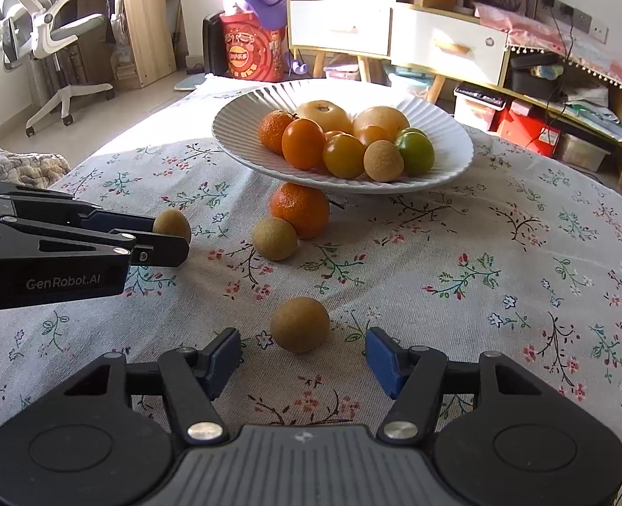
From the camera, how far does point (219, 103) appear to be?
0.356 meters

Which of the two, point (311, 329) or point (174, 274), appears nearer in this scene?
point (311, 329)

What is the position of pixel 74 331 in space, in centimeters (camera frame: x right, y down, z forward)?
(-13.9, 4.6, 15.5)

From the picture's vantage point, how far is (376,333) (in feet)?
0.386

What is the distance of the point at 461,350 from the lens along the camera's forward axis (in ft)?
0.493

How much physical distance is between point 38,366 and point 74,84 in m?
1.983

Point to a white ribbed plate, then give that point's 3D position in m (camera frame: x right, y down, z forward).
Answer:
[452, 142], at (0.114, -0.088, 0.239)

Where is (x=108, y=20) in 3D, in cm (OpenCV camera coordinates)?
(-101.7, -119.0, 112.9)

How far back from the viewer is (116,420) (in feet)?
0.169

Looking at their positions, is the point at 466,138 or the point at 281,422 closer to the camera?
the point at 281,422

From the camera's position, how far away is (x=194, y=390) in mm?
70

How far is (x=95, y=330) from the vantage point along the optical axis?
157mm

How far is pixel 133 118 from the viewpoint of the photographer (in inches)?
44.92

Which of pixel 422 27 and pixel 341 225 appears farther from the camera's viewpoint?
pixel 422 27

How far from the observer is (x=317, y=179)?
0.658 ft

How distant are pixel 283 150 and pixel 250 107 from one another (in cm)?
9.2

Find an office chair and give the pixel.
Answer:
[47,22]

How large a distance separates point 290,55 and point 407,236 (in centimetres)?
125.6

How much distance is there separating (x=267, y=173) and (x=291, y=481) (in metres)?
0.162
